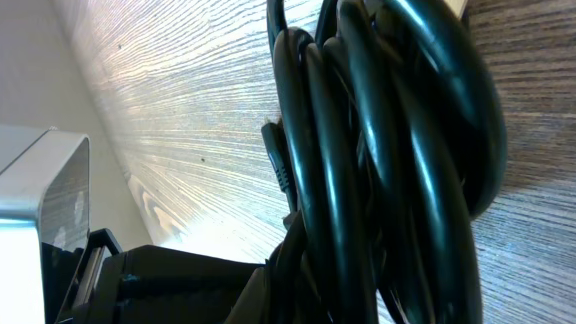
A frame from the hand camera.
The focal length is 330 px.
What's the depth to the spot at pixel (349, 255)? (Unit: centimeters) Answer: 7.0cm.
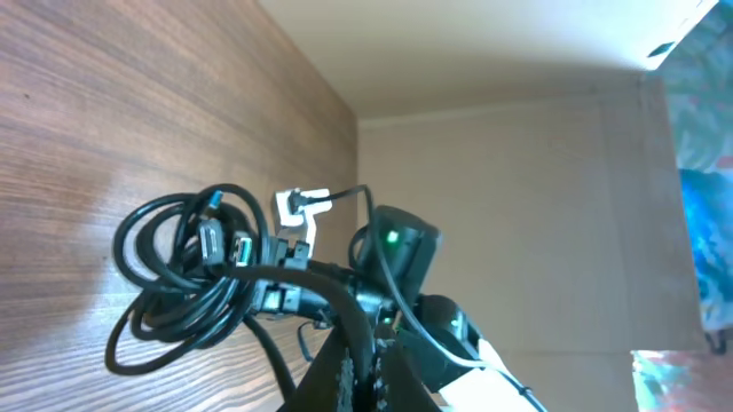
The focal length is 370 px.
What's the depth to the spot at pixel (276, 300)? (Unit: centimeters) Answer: 30.8cm.
